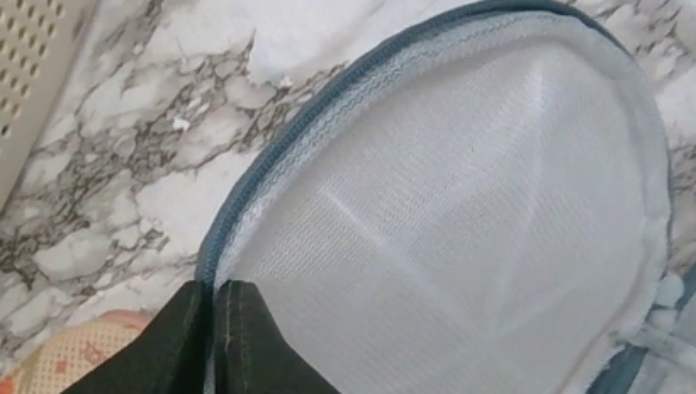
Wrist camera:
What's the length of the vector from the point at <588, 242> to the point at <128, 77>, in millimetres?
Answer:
247 mm.
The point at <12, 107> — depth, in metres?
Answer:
0.320 m.
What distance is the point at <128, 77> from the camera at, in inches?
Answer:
14.3 in.
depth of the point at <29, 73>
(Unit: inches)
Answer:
12.8 in.
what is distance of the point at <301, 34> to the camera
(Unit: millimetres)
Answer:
359 mm.
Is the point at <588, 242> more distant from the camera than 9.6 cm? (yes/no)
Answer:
Yes.
